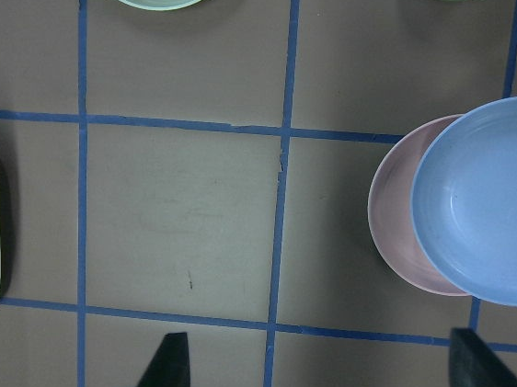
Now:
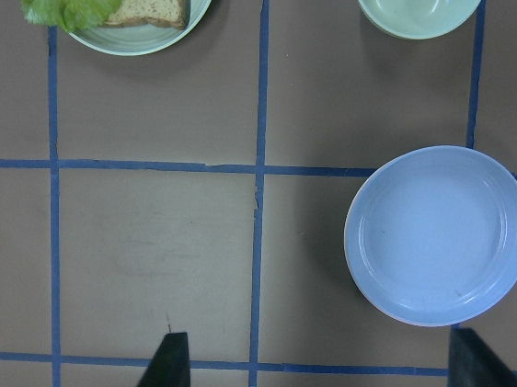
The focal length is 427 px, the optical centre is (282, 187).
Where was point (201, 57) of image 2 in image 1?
[230, 14]
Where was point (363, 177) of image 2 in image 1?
[390, 144]
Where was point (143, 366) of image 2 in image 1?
[165, 320]
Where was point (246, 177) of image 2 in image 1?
[271, 139]
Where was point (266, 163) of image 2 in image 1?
[292, 125]
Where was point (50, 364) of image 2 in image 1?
[75, 314]
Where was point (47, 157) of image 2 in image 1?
[76, 112]
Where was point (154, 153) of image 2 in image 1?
[180, 111]
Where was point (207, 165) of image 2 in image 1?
[233, 126]
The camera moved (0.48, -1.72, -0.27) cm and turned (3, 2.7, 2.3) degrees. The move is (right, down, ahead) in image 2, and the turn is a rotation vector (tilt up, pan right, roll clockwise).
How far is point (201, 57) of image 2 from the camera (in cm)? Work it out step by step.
Match in image 1: (230, 14)
Lens distortion: small
With the camera's turn undone = (230, 14) rotated by (-3, -2.7, -2.3) degrees = (204, 41)
Shift in y = 41 - 57 = -16 px
Pixels from centre = 41 - 187 = -146 px
Depth = (focal length * move down - pixels from centre * move ahead) / shift = (427 * (-1.72) - (-146) * (-0.27)) / (-16) = (-734.44 - 39.42) / (-16) = -773.86 / (-16) = 48.4 cm
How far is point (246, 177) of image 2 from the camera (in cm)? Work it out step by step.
Match in image 1: (271, 139)
Lens distortion: small
With the camera's turn undone = (271, 139) rotated by (-3, -2.7, -2.3) degrees = (249, 162)
Shift in y = 162 - 177 = -15 px
Pixels from centre = 162 - 187 = -25 px
Depth = (focal length * move down - pixels from centre * move ahead) / shift = (427 * (-1.72) - (-25) * (-0.27)) / (-15) = (-734.44 - 6.75) / (-15) = -741.19 / (-15) = 49.4 cm
